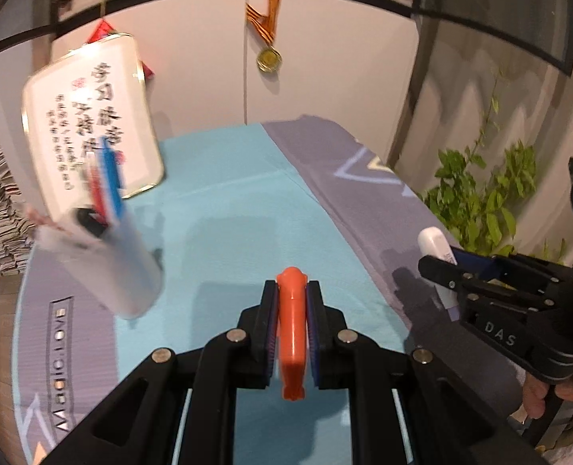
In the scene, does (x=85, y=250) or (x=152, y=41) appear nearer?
(x=85, y=250)

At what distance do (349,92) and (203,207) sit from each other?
0.593 metres

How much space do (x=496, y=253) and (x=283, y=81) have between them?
72.9 centimetres

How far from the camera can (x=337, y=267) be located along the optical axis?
0.236m

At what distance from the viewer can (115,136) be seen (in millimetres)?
250

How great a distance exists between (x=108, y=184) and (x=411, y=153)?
968mm

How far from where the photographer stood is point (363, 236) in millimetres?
265

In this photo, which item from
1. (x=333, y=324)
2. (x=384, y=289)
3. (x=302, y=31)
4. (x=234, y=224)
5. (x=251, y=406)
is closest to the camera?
(x=333, y=324)

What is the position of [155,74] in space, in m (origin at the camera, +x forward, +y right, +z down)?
(0.434, -0.318, -0.375)

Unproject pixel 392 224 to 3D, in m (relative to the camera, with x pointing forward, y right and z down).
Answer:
(0.280, 0.130, -0.009)

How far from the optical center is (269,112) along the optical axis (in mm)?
616

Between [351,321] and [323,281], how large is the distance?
0.154 feet

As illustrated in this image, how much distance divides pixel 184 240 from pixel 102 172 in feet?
0.390

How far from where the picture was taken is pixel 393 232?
10.68 inches

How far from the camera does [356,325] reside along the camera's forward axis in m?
0.194

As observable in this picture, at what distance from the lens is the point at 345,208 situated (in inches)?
11.61

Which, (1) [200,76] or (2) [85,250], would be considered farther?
(1) [200,76]

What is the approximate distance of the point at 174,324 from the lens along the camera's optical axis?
18.6cm

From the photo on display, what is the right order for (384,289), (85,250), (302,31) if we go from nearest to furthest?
(85,250)
(384,289)
(302,31)

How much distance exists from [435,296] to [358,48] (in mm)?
661

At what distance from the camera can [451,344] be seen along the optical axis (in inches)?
6.85

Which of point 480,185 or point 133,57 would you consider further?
point 480,185

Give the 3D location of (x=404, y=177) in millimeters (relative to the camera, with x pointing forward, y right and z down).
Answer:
(913, 486, -226)
